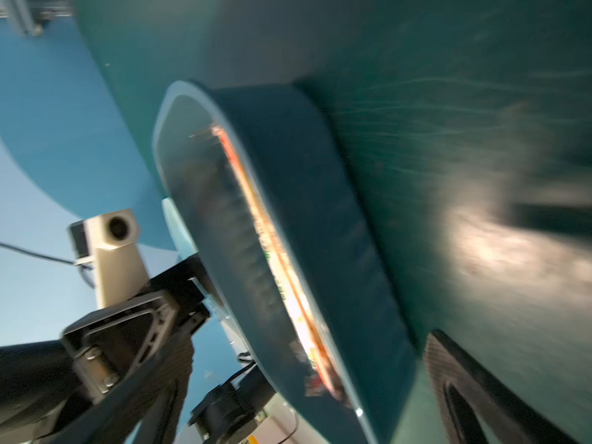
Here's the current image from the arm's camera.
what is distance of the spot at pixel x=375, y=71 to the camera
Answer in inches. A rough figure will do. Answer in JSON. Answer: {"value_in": 4}
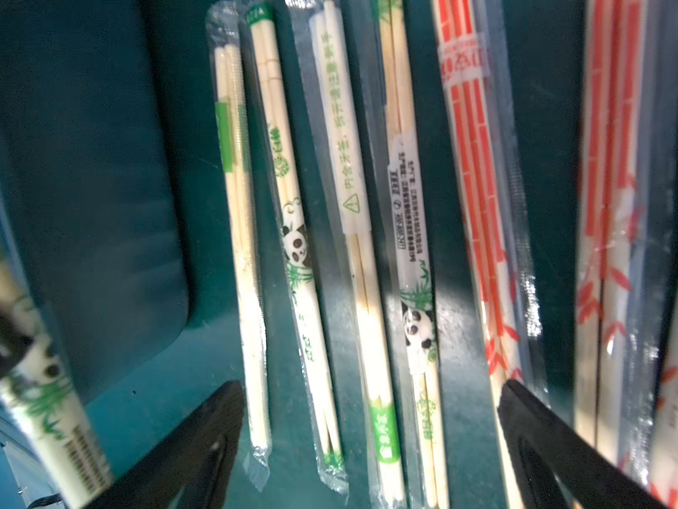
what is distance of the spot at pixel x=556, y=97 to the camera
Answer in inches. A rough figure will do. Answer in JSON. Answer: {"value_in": 3}
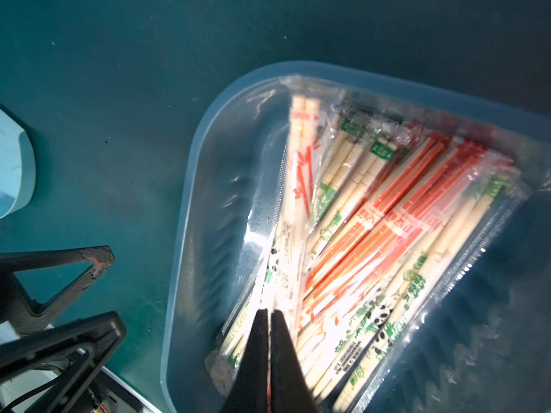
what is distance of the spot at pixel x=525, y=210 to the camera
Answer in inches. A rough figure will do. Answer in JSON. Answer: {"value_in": 4}
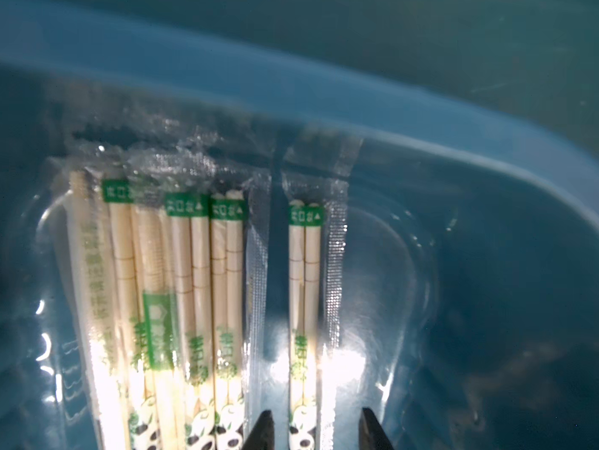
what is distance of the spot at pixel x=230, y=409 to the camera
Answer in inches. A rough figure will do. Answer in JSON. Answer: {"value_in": 4}
